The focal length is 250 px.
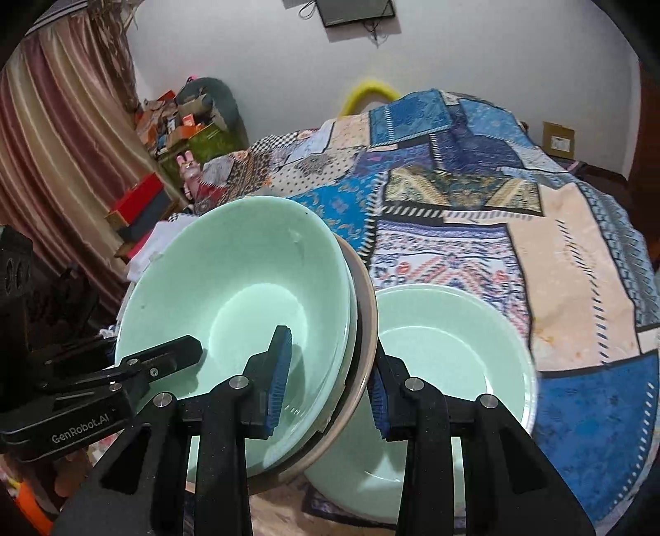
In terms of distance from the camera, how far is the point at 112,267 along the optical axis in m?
1.216

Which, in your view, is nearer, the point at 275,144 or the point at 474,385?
the point at 474,385

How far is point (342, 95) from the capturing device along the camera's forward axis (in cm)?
127.8

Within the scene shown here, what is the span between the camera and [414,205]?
315 millimetres

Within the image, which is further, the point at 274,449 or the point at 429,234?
the point at 429,234

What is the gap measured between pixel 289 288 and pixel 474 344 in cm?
15.3

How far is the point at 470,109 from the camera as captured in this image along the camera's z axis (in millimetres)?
524

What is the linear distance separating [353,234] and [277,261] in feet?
0.650

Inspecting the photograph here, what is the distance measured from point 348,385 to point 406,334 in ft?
0.454

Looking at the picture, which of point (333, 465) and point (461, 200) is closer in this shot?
point (333, 465)

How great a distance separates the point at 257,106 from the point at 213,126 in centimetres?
32.5

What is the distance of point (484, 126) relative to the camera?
0.496m

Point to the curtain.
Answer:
(54, 144)

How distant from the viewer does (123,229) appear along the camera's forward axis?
2.742ft

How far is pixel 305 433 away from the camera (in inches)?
2.80

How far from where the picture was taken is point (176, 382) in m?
0.134

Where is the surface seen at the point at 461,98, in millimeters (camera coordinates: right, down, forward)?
(417, -528, 546)

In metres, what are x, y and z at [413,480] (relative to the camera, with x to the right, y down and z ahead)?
(0.020, 0.047, 0.041)
